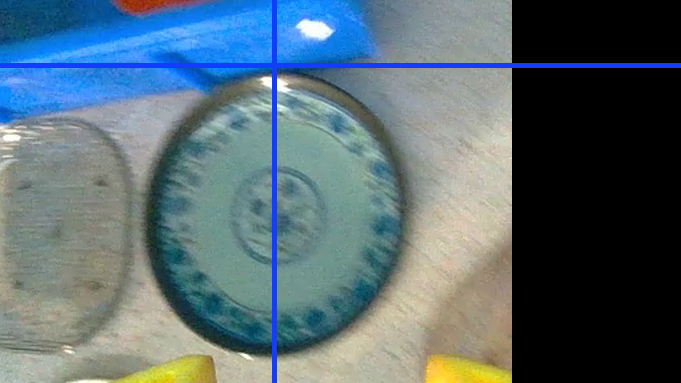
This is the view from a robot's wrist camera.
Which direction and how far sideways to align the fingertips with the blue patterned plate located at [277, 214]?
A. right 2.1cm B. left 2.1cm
B
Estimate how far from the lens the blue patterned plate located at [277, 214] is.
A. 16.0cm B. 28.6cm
B
